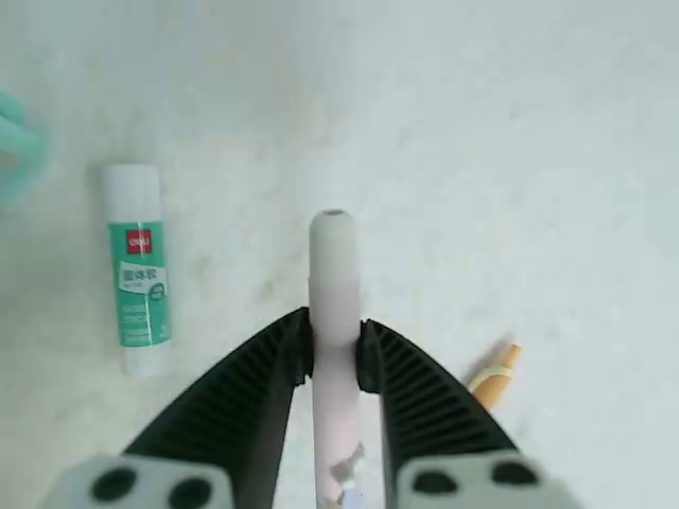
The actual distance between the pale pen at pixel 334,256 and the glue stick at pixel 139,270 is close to 0.095 meters.
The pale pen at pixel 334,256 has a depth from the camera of 0.134 meters.
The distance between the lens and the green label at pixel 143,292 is 0.192 meters.
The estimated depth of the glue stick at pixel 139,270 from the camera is 0.190 meters.
